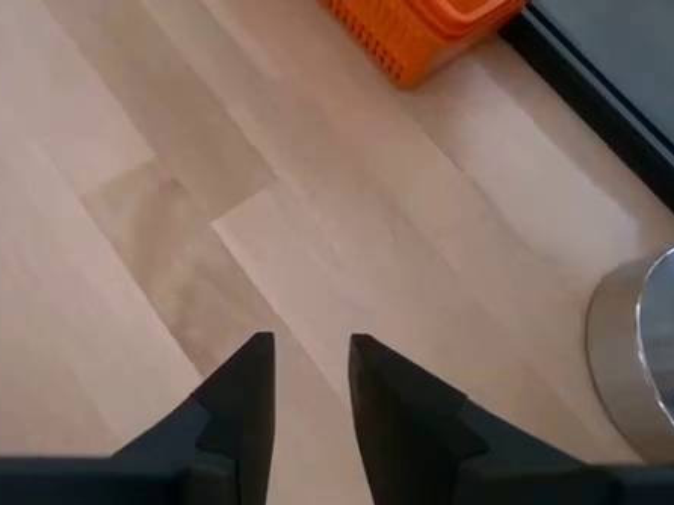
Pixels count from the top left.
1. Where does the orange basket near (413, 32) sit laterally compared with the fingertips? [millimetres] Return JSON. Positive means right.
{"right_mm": 69}
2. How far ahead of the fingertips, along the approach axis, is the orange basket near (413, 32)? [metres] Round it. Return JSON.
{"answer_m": 0.20}
